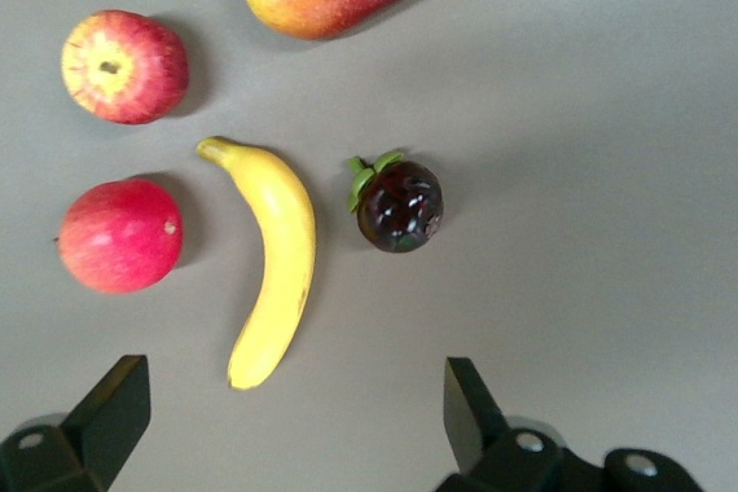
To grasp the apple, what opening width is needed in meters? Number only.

0.073

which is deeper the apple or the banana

banana

